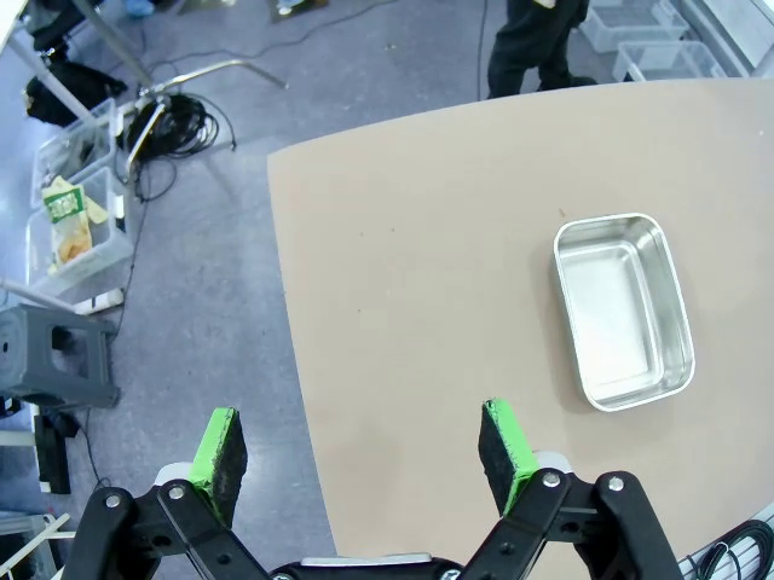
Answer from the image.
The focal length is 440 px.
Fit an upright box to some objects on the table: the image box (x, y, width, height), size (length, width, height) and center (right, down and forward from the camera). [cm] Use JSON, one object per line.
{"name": "silver metal tray", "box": [554, 214, 140, 198], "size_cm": [19.4, 13.2, 4.3], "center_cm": [24.1, 2.1, 41.0]}

